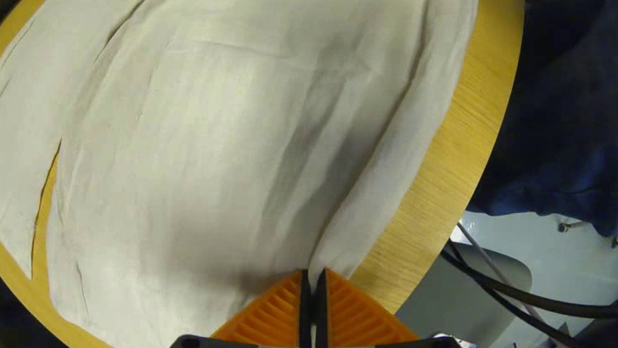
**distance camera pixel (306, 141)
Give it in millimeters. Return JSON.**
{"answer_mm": 148}

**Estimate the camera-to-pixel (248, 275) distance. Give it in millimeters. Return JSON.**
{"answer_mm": 144}

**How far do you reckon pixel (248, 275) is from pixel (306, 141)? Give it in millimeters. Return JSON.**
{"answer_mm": 93}

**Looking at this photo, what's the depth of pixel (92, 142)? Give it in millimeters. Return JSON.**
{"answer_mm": 140}

